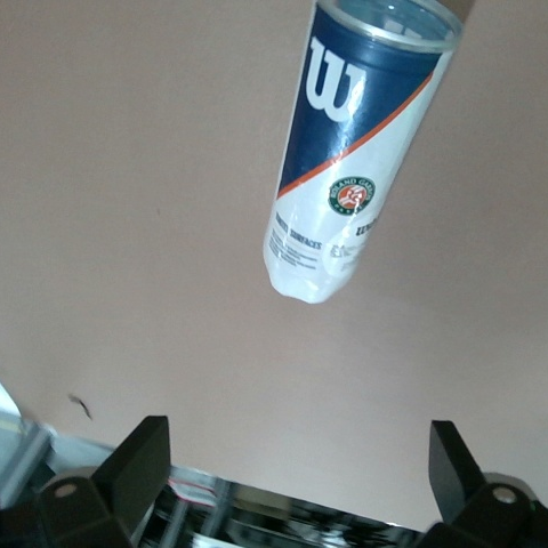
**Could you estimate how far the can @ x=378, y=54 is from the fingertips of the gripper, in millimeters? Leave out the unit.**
170

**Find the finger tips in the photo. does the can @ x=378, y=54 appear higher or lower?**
higher

